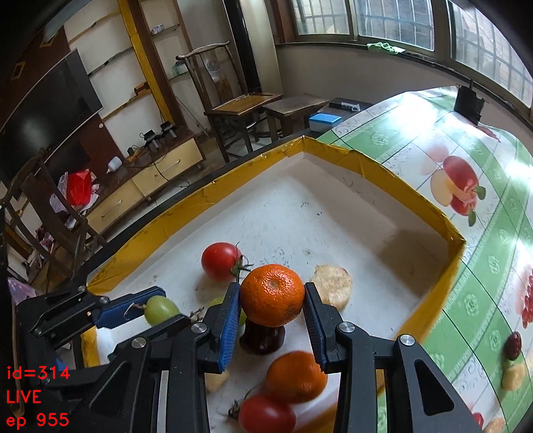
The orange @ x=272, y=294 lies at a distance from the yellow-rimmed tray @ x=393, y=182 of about 0.126m.
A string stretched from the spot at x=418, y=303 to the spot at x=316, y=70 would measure 1.700m.
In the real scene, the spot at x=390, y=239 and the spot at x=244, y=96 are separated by 1.624m, point to point.
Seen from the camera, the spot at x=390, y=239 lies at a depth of 0.152m.
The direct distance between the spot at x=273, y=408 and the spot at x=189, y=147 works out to 1.638m.
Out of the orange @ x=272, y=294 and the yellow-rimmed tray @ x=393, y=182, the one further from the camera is the yellow-rimmed tray.
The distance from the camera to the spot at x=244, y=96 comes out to 1.316m.
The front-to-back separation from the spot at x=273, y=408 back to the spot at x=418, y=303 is 0.035m.
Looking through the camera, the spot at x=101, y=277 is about 0.143m away.
